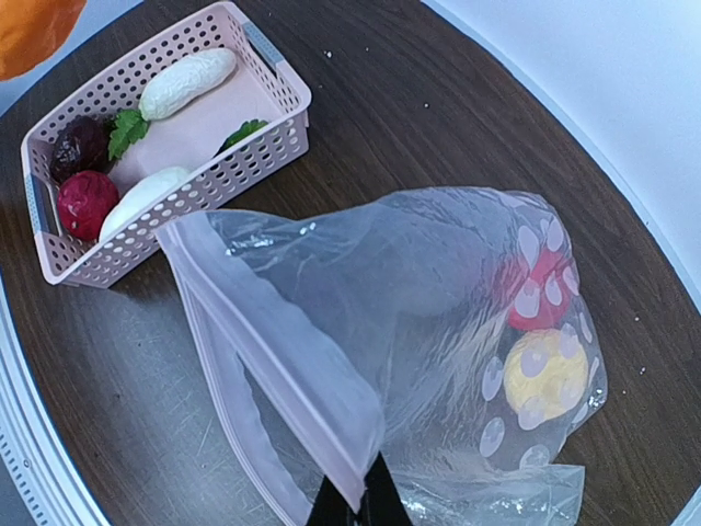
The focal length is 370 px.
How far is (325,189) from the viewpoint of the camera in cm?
36.2

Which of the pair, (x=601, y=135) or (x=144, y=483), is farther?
(x=601, y=135)

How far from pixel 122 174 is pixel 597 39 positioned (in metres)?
0.556

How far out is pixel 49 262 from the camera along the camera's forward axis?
0.851 ft

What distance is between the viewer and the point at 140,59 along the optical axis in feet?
1.077

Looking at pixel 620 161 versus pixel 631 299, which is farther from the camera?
pixel 620 161

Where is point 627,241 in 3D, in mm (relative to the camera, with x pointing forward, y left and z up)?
(350, -313, 22)

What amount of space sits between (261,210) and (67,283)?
0.205m

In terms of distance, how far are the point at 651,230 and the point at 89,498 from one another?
0.733 metres

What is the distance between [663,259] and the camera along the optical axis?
0.346 m

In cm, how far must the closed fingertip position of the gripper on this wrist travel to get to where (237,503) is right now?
28.4

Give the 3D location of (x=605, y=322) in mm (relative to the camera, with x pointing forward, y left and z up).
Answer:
(328, -263, -65)

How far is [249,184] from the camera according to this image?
1.150 ft

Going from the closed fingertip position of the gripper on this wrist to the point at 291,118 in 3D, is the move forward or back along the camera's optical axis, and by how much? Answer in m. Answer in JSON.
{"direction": "forward", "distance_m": 0.199}

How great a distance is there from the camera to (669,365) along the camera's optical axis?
315mm

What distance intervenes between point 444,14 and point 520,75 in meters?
0.140

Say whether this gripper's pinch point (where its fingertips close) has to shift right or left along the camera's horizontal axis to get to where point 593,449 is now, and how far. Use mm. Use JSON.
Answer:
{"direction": "right", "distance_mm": 244}

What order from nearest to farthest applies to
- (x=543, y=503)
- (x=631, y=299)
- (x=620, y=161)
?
1. (x=543, y=503)
2. (x=631, y=299)
3. (x=620, y=161)

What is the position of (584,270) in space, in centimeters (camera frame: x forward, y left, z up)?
(34.2, -24.1, -1.0)

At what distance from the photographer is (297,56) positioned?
40.7 centimetres

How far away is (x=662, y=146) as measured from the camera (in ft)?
0.990

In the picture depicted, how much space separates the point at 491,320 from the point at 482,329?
1.1 centimetres

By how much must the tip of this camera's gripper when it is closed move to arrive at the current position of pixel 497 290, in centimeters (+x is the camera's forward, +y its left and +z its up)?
(20.2, -11.7, 2.9)

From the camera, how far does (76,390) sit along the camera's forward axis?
0.308m

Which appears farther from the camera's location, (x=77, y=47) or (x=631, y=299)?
(x=77, y=47)

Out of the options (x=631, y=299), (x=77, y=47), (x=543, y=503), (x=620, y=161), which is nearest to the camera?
(x=543, y=503)

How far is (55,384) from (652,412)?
0.675 meters
